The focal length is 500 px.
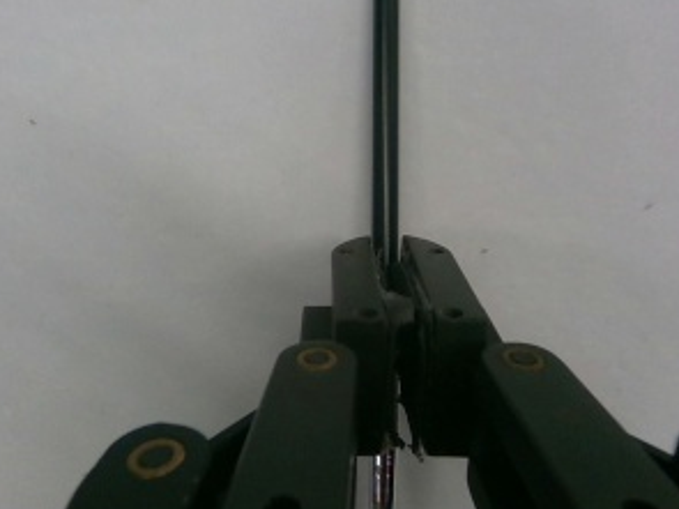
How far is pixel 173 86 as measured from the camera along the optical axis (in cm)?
12.0

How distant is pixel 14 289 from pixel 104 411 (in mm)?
38

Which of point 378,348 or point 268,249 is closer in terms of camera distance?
point 378,348

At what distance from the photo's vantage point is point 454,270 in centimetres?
8.6

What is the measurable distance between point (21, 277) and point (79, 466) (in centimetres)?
4.9

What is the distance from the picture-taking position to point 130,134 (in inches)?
4.76

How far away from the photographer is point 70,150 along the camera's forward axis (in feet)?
0.40

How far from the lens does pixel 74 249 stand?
4.82 inches

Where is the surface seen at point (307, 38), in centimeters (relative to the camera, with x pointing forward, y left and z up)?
(11.7, 0.7, 5.0)

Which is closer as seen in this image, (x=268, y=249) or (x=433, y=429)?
(x=433, y=429)

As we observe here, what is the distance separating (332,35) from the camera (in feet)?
0.38

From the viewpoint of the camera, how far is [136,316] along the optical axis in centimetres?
12.1

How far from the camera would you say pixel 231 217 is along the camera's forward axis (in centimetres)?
11.8

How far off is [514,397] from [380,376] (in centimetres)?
2.1

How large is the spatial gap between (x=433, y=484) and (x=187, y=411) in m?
0.06

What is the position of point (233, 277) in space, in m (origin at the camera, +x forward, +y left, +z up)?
(0.118, 0.025, -0.005)

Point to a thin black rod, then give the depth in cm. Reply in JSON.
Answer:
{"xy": [383, 109], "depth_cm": 11.3}
